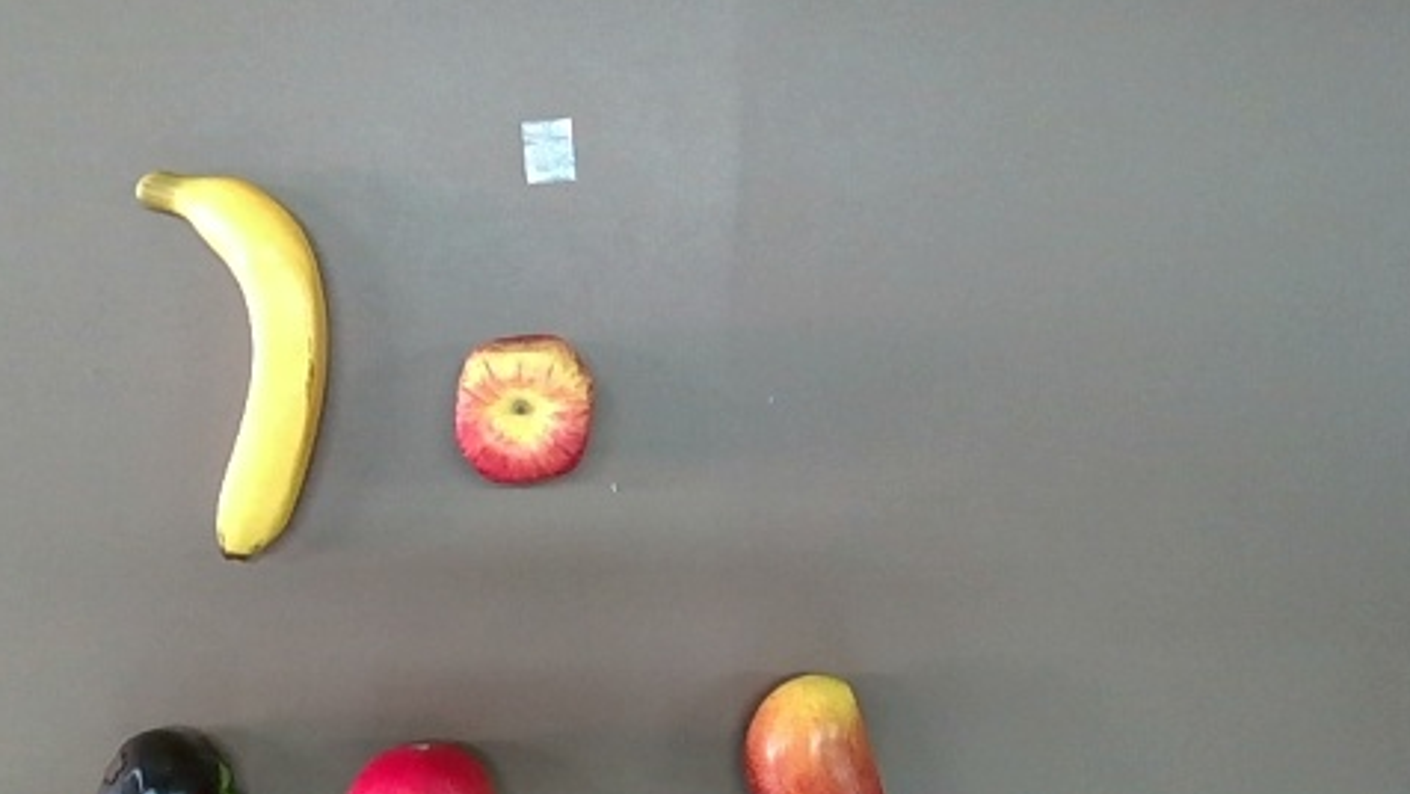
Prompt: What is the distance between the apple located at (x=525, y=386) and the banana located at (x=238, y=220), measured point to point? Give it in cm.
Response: ~15.8cm

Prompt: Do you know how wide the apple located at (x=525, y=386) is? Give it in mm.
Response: ~60mm

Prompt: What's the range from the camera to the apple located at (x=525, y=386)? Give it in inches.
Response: ~20.3in

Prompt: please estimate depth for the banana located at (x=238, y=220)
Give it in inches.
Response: ~21.2in

